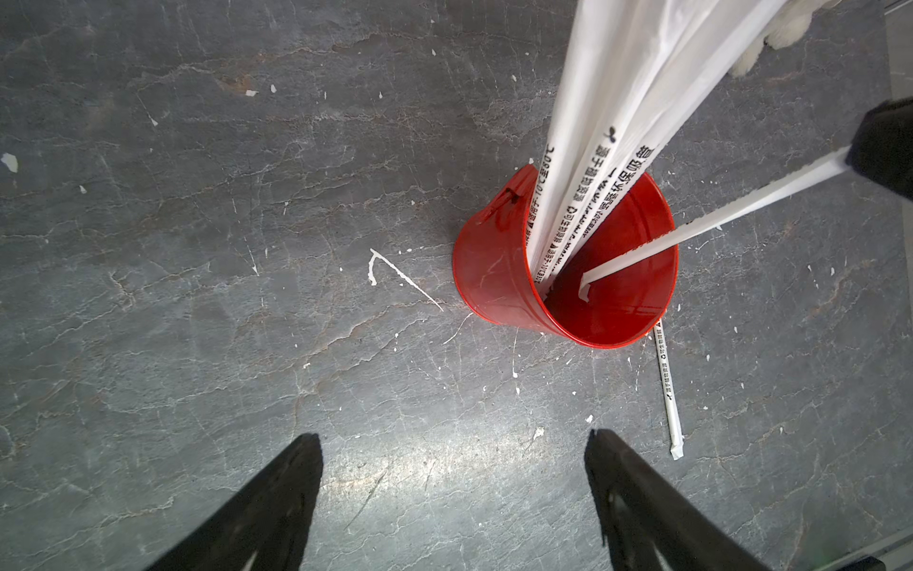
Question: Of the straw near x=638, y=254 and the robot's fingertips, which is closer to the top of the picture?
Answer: The straw near x=638, y=254.

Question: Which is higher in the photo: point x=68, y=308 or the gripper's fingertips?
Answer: Point x=68, y=308.

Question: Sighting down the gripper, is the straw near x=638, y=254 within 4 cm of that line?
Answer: No.

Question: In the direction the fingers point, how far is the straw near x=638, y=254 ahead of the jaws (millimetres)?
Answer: 87 mm.

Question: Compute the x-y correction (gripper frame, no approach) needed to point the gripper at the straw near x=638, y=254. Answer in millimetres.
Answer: Right 93 mm, up 22 mm.

